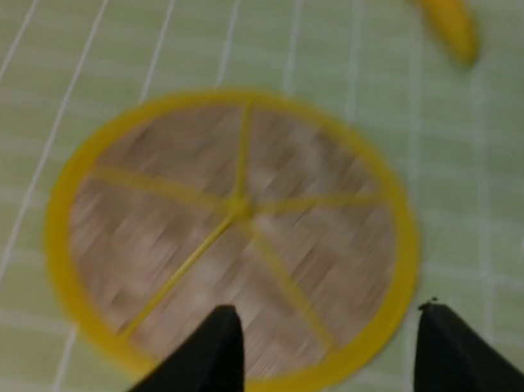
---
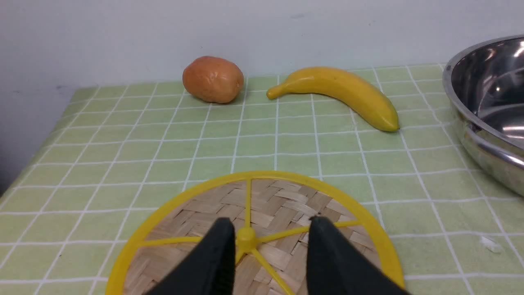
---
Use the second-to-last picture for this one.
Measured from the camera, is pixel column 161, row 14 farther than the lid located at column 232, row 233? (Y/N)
Y
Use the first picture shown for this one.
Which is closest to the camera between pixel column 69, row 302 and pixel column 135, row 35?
Pixel column 69, row 302
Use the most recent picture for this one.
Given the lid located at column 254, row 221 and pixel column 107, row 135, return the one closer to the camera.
The lid located at column 254, row 221
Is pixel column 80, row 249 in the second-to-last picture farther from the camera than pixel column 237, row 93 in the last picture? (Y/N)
N
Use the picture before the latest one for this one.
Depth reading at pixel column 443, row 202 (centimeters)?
Around 35.0 centimetres
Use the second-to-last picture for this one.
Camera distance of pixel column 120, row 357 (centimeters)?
Around 29.2 centimetres
